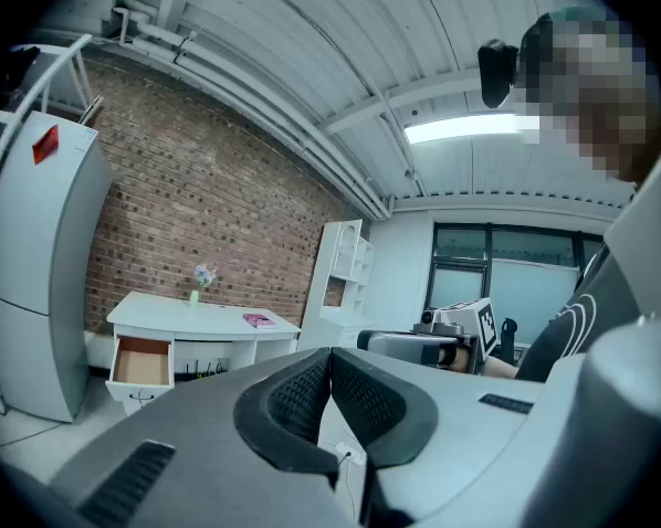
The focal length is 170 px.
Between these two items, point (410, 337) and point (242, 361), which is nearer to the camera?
point (410, 337)

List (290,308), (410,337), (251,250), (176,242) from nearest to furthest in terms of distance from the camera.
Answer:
1. (410,337)
2. (176,242)
3. (251,250)
4. (290,308)

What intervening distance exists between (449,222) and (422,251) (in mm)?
933

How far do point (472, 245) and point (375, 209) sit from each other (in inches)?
78.78

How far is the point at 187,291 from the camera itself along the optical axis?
119.8cm

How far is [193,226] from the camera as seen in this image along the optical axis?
1.220m

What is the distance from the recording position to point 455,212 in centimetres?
256.7

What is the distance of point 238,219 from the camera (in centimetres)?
152.9

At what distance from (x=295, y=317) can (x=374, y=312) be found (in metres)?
1.470

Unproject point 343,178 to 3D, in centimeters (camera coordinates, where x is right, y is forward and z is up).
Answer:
(18.7, 232.2, 127.6)

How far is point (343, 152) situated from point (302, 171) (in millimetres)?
724

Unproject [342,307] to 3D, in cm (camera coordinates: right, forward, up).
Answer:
(19.6, 274.1, -73.6)

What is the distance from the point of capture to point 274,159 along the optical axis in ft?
5.811

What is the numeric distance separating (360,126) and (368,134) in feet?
0.530

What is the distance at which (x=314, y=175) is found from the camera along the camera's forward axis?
2.277 m

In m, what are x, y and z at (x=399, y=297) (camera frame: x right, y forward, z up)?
(1.215, 2.773, -0.591)

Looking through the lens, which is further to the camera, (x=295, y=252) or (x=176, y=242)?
(x=295, y=252)

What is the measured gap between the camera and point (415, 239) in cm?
292.0

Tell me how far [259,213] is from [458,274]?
3.326m

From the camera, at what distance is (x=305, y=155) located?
1941mm

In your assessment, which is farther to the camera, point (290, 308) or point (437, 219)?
point (437, 219)

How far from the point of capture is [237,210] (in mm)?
1513

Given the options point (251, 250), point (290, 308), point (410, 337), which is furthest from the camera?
point (290, 308)
